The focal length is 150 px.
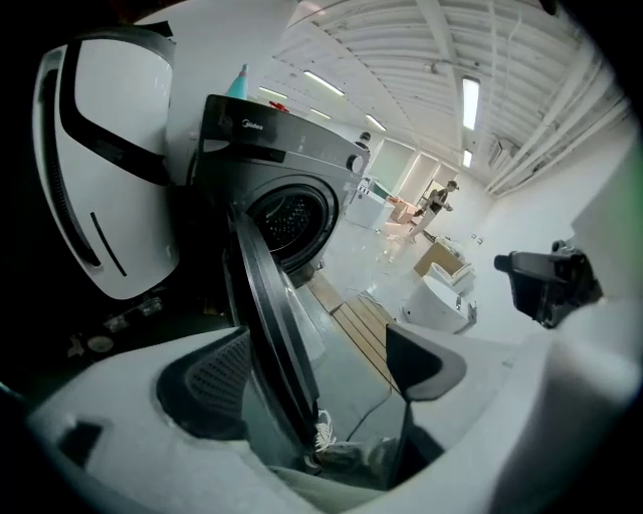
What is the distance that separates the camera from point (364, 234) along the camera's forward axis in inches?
110.18

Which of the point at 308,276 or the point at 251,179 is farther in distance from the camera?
the point at 308,276

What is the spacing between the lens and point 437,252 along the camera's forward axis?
215.9 cm

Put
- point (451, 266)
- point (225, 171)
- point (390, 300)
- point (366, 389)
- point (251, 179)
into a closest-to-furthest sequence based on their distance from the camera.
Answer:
1. point (225, 171)
2. point (251, 179)
3. point (366, 389)
4. point (390, 300)
5. point (451, 266)

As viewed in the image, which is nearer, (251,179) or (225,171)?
(225,171)

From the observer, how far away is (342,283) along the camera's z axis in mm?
1594

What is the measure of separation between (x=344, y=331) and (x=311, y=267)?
0.500 m

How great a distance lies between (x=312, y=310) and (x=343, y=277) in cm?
80.6

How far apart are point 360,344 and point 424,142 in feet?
19.344

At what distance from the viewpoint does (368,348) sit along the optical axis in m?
0.915

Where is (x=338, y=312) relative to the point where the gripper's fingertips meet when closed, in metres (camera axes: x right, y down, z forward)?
(0.112, 0.383, 0.959)

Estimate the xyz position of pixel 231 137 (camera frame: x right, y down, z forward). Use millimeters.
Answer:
(-190, -246, 245)

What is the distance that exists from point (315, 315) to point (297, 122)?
93.8cm

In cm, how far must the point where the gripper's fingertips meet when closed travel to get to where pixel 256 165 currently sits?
38.0

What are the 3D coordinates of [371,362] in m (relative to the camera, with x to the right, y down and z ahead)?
(0.320, 0.710, 0.833)

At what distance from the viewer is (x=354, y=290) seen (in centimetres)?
157.4

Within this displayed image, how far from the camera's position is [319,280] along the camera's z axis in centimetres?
111.4

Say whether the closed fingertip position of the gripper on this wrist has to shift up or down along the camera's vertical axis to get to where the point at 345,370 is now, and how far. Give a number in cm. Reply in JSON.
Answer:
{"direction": "down", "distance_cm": 58.6}

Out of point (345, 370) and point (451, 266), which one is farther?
point (451, 266)

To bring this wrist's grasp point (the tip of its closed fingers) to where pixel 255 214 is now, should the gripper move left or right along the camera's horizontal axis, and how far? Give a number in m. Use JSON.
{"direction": "left", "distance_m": 0.206}

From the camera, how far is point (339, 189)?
562 mm

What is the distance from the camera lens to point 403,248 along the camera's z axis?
3012 mm

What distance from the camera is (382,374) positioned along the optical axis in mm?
780

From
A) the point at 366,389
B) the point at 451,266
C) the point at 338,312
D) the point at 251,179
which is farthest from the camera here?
the point at 451,266

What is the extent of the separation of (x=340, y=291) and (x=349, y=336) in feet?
1.887

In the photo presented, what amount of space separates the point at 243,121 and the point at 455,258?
9.400ft

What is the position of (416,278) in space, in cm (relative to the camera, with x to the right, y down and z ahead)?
(155.3, 41.2, 224.3)
